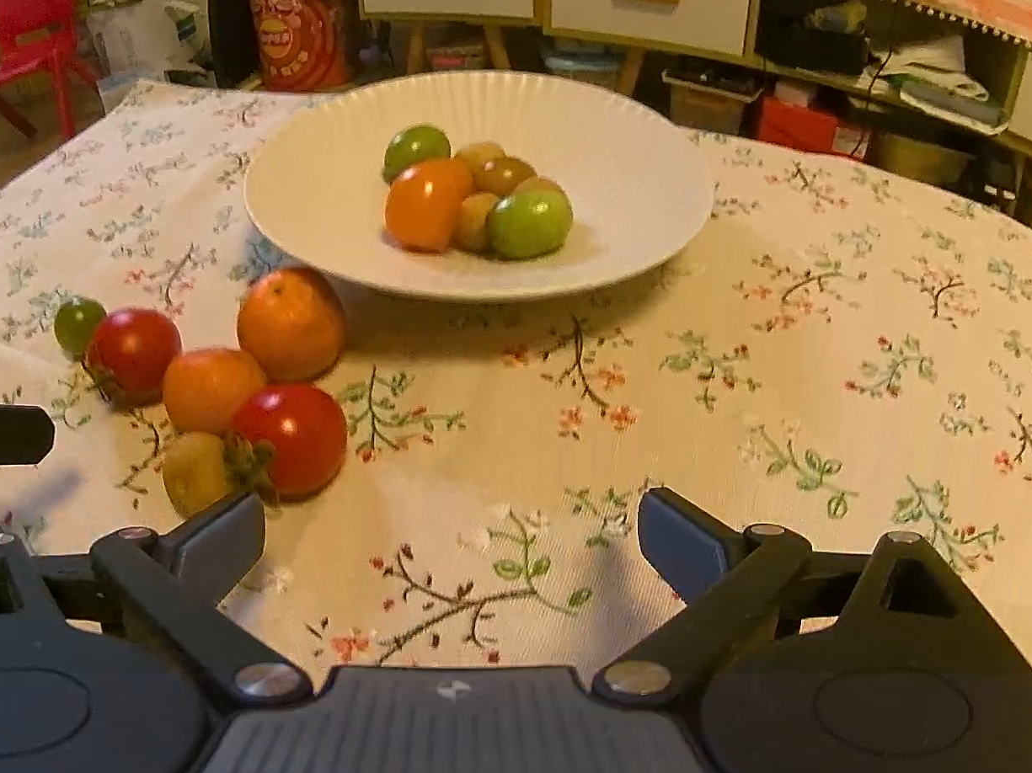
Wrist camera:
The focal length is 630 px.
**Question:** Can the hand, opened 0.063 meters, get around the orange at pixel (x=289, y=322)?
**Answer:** yes

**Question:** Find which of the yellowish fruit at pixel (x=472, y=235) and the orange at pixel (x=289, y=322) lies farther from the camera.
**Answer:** yellowish fruit

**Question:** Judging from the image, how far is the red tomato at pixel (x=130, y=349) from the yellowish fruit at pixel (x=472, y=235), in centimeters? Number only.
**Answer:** 14.6

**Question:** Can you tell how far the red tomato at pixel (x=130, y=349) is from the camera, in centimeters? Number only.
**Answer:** 21.5

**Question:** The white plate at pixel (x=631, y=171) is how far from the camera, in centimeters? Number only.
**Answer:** 29.0

